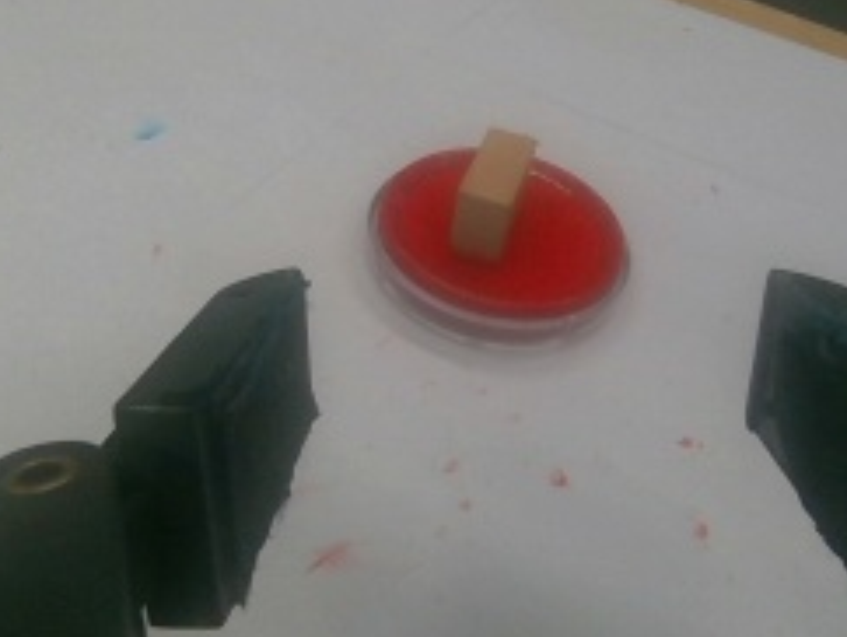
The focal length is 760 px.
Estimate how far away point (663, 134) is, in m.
0.316
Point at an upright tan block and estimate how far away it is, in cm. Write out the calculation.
Position in the image: (491, 194)
Edge pixels: (460, 182), (516, 201)
Size in the image = √((516 − 460)² + (201 − 182)²) = 59 px
Real size ≈ 1.6 cm
Depth = focal length × real size / size in the image = 760 × 1.6 / 59 = 20.6 cm
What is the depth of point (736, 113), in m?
0.338
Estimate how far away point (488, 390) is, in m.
0.206
